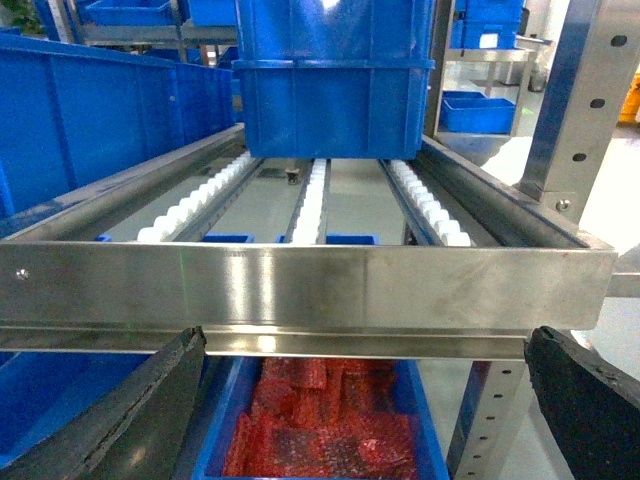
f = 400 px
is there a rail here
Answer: Yes.
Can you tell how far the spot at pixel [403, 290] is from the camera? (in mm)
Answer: 298 mm.
